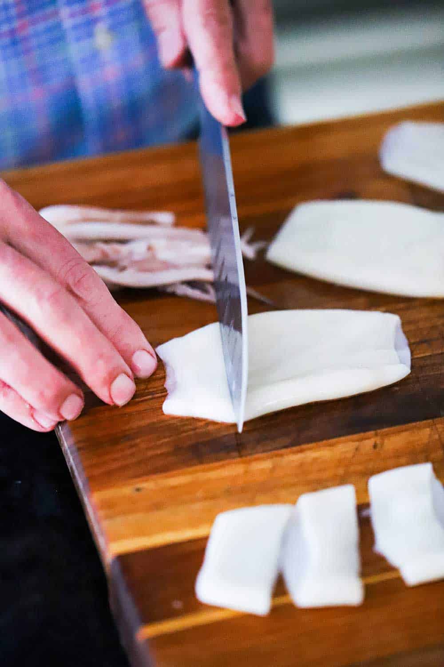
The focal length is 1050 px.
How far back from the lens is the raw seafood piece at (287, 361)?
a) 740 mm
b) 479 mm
b)
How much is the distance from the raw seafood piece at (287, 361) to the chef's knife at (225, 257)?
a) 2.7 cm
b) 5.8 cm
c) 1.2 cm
b)
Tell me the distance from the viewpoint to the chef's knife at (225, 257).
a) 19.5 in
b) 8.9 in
a)
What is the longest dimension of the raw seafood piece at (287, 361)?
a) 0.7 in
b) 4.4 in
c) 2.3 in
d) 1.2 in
b)
